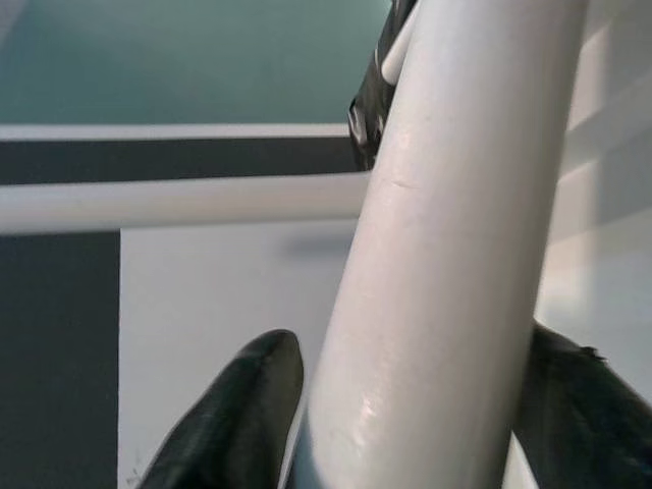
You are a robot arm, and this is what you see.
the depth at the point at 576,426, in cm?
Roughly 6.5 centimetres from the viewpoint.

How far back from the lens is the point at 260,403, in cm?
7.1 centimetres, roughly.

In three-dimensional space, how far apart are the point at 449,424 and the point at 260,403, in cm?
About 3.1 centimetres apart.

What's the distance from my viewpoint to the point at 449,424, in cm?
It's 6.4 centimetres away.

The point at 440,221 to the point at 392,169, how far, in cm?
It's about 1.7 centimetres.

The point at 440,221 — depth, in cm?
I'd say 7.2 centimetres.

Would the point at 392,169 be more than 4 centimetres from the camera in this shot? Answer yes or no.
yes

